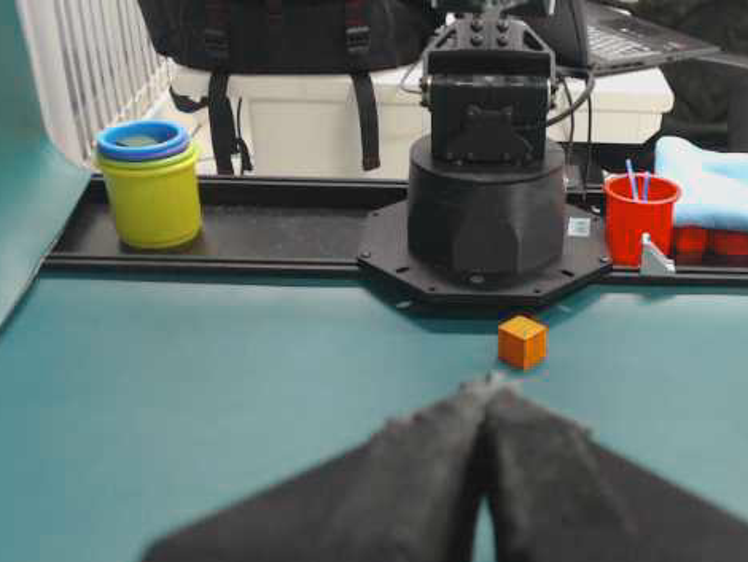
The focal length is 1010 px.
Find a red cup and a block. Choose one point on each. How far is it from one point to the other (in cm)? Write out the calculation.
Red cup: pixel (642, 217), depth ≈ 79.7 cm
Block: pixel (522, 341), depth ≈ 68.5 cm
Gap in the image plane ≈ 14.2 cm
Depth gap = 79.7 - 68.5 = 11.2 cm
Straight-line distance = √(gap in the image plane² + depth gap²) = √(14.2² + 11.2²) = 18.1 cm
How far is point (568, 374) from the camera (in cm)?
69.3
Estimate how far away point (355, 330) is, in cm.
74.1
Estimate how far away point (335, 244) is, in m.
0.874
